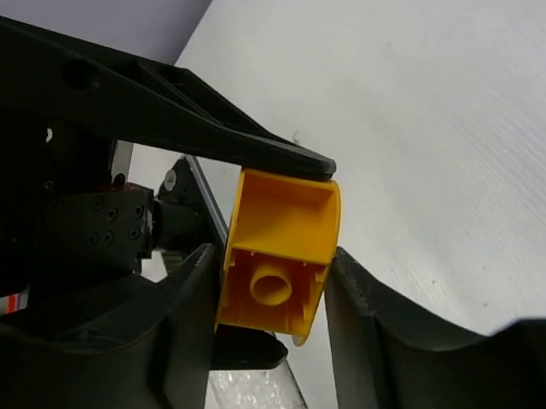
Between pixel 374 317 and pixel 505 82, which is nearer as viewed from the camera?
pixel 374 317

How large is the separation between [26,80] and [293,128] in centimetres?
35.9

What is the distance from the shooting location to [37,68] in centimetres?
10.5

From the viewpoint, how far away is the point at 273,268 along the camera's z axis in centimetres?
13.2

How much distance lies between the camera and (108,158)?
0.172 m

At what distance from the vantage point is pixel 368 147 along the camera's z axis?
0.381m

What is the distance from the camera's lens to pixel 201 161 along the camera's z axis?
1.848 feet

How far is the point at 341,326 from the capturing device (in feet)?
0.384

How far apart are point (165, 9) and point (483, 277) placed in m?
0.552

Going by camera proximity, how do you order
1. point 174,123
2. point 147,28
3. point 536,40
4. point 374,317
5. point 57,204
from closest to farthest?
1. point 374,317
2. point 174,123
3. point 57,204
4. point 536,40
5. point 147,28

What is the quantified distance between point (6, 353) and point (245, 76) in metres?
0.507

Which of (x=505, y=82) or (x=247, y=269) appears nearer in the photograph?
(x=247, y=269)

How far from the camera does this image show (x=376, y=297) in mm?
95

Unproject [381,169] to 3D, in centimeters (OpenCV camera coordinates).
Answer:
(9.3, -3.0, 37.0)

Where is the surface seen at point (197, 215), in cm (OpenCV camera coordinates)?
(-9.4, 1.3, 53.3)

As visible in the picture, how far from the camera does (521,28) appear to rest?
300mm

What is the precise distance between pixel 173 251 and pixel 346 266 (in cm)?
43.3

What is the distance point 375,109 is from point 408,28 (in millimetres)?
73

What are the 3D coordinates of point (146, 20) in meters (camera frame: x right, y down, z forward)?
(-0.185, -0.270, 0.619)

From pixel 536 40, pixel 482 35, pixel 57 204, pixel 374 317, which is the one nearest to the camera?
pixel 374 317

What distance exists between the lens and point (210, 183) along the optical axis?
0.544 meters

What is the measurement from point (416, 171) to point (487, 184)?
0.057 m

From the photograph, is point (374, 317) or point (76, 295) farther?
point (76, 295)
